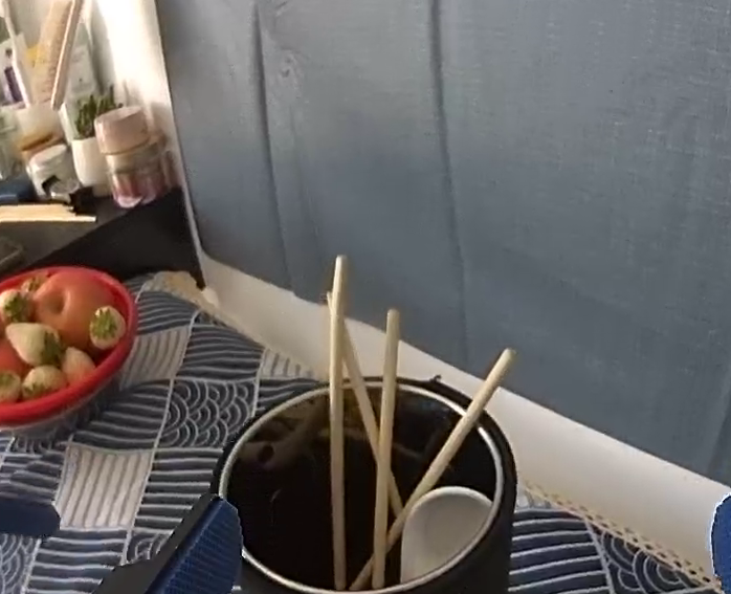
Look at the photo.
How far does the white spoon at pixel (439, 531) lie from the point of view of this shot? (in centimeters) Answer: 23.7 cm.
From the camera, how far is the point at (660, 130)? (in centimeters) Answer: 28.8 cm.
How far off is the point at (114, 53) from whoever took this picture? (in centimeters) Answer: 70.4 cm.
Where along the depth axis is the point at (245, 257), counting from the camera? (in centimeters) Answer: 65.7 cm.
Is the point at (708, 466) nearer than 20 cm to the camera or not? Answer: No.
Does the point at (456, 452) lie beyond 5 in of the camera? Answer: Yes.
